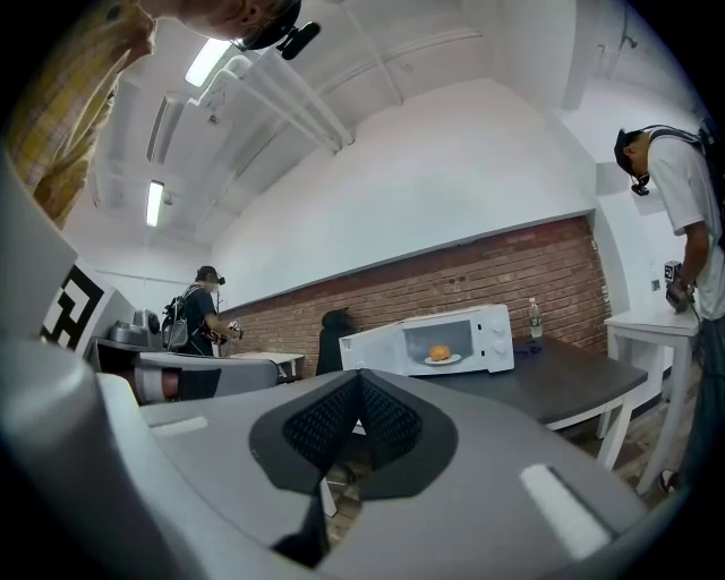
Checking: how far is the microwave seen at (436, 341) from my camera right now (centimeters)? It's roughly 86.7 cm from the lens.
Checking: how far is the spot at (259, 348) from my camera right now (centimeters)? It's roughly 204.2 cm from the lens.
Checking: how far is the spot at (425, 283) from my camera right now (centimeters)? It's roughly 114.4 cm from the lens.
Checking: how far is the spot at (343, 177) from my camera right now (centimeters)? It's roughly 143.2 cm from the lens.
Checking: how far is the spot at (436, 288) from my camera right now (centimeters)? It's roughly 110.4 cm from the lens.
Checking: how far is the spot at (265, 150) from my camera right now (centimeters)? It's roughly 159.2 cm from the lens.
